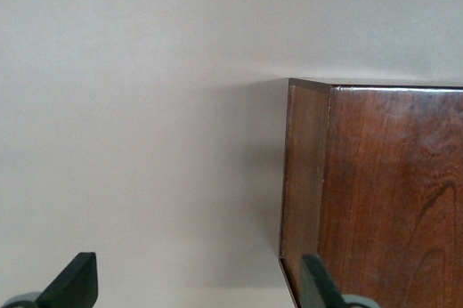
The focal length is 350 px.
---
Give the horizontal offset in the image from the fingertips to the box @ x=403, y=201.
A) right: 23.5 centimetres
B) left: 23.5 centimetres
A
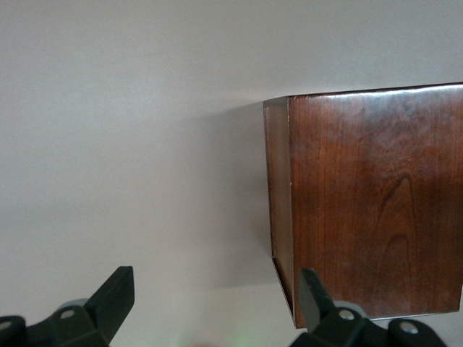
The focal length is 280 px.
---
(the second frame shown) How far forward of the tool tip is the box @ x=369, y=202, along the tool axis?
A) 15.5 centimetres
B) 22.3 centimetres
B
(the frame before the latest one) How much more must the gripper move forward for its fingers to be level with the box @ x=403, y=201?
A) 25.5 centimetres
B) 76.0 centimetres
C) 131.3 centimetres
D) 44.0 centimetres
A
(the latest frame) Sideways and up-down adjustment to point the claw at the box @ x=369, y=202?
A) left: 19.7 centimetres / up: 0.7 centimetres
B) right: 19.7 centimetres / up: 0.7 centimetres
B
